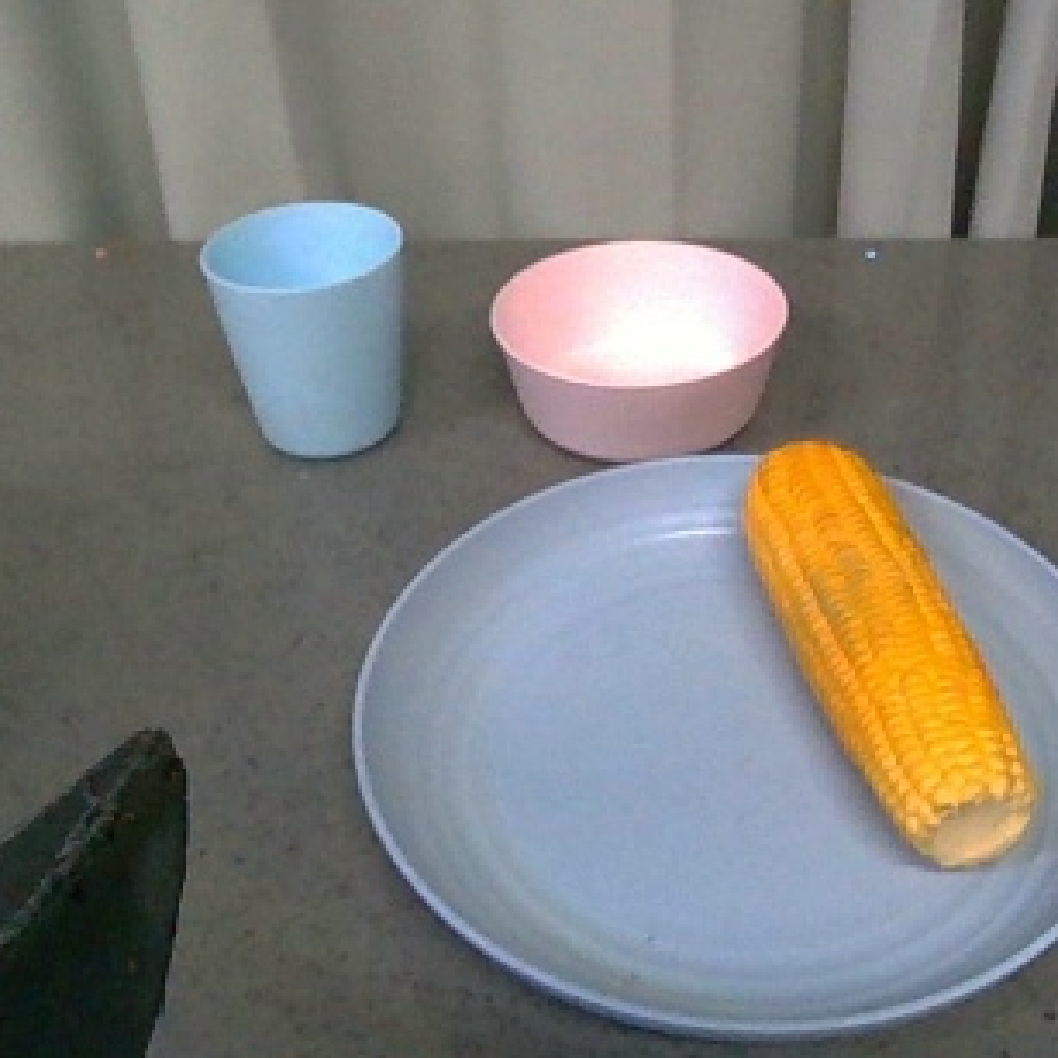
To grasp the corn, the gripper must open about 4.7 centimetres.
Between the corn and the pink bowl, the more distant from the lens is the pink bowl.
